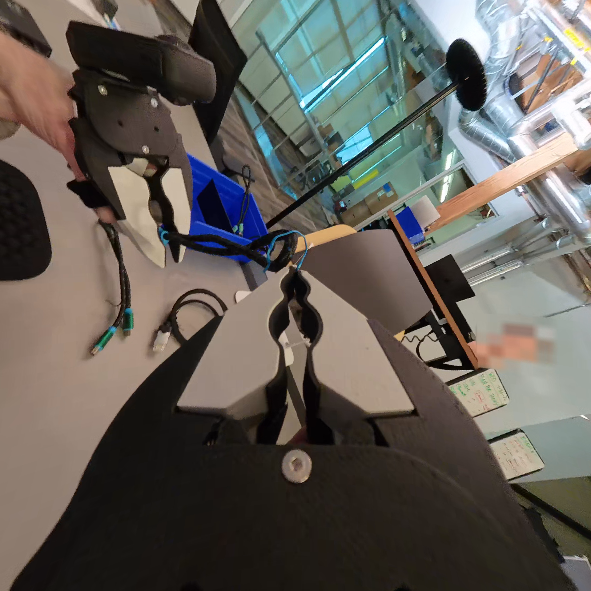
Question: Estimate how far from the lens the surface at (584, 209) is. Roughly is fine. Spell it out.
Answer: two thousand two hundred fourteen millimetres

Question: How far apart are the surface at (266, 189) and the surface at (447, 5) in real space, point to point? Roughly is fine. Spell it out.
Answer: two thousand six hundred twenty-one millimetres

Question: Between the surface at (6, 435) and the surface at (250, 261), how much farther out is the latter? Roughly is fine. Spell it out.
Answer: five hundred fourteen millimetres

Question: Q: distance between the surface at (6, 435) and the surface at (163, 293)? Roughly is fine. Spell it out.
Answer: two hundred seventy-one millimetres

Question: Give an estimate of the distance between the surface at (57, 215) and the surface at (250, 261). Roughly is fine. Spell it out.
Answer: four hundred forty-four millimetres

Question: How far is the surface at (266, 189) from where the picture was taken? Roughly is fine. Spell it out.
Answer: three thousand four hundred forty-five millimetres

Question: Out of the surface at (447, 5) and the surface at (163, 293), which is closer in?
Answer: the surface at (163, 293)

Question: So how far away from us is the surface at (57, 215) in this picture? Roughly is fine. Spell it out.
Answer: three hundred eighty-one millimetres

